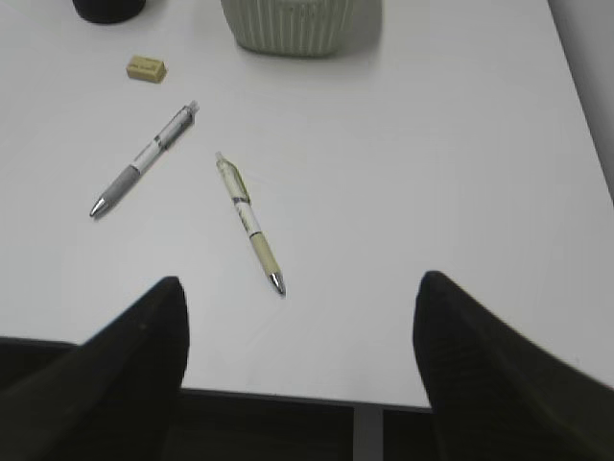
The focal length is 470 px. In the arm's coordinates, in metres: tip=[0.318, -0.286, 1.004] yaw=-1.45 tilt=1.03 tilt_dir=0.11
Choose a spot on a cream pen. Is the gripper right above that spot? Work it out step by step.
Cream pen: pixel (249, 222)
Spot straight below the gripper: (294, 449)
Gap right in the picture ≈ -0.035 m
Gap up in the picture ≈ 0.164 m
Picture right, in the arm's axes = (cos(yaw), sin(yaw)) = (cos(-1.45), sin(-1.45)) = (0.121, -0.993)
Picture up, in the arm's axes = (-sin(yaw), cos(yaw)) = (0.993, 0.121)
Move = gap right × picture right + gap up × picture up = -0.035 × (0.121, -0.993) + 0.164 × (0.993, 0.121) = (0.159, 0.055) m
Target = tip + move = (0.318, -0.286) + (0.159, 0.055) = (0.477, -0.231) m
Length of the move = √(0.159² + 0.055²) = 0.168 m
Lined up (within 0.02 m)? 0.168 ≥ 0.02, so no
